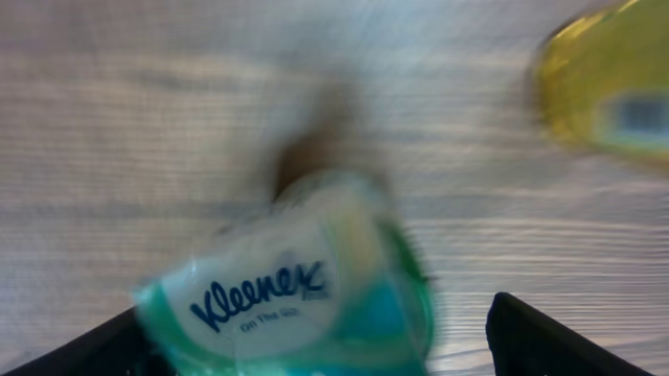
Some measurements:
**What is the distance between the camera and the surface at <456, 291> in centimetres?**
Approximately 19.4 cm.

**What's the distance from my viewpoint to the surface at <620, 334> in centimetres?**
20.2 cm.

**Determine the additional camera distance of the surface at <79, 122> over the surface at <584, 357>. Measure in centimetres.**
Roughly 10.7 cm.

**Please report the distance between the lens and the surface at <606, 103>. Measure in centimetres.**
I'd estimate 12.1 cm.

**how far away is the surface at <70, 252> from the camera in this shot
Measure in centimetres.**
That's 18.6 cm.

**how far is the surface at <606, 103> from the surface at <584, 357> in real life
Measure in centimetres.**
They're about 10.1 cm apart.

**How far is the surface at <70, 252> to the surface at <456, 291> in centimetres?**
I get 21.7 cm.

